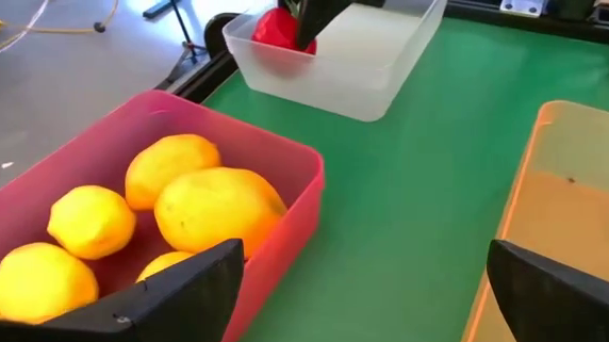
Query: Euclidean distance, fingertips → the yellow lemon at (93,218) in cm? Just the number.
Result: 21.8
Query: What's the along-axis gap between the gripper tips and the orange oval plastic fruit at (182,153) in cm? Just the number.
Result: 16.8
Query: State whether the orange oval plastic fruit at (182,153) appears left or right of the gripper.
Result: left
Query: Does the pink-red tray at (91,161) lie on the left-hand or right-hand side of the gripper?
Result: left
